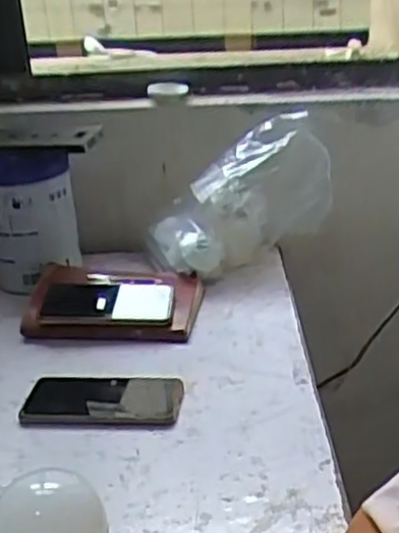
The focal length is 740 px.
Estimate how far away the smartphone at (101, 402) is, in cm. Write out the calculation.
Edge pixels: (24, 401), (181, 402)
Real span across the line of sight ≈ 16.7 cm
Span in the image = √((181 - 24)² + (402 - 401)²) = 157 px
Distance = focal length · real span / span in the image = 740 · 16.7 / 157 = 78.7 cm
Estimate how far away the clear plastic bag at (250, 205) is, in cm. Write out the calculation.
Edge pixels: (148, 246), (329, 155)
Real span across the line of sight ≈ 29.8 cm
Span in the image = √((329 - 148)² + (246 - 155)²) = 203 px
Distance = focal length · real span / span in the image = 740 · 29.8 / 203 = 108.6 cm
